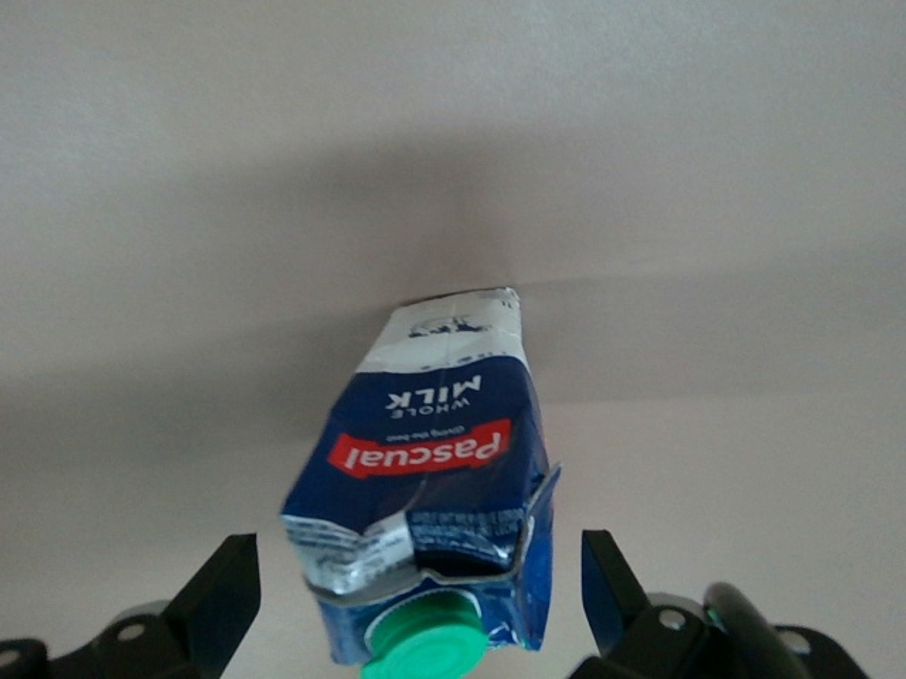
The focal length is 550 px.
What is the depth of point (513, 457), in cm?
15.6
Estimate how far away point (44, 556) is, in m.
0.438
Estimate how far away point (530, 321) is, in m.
0.321
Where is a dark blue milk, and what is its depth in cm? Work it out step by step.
Position in the image: (426, 468)
Edges: (283, 527), (548, 463)
Apparent span = √((548 - 283)² + (527 - 463)²) = 273 px
True span ≈ 7.8 cm
Depth = focal length × true span / apparent span = 550 × 7.8 / 273 = 15.7 cm
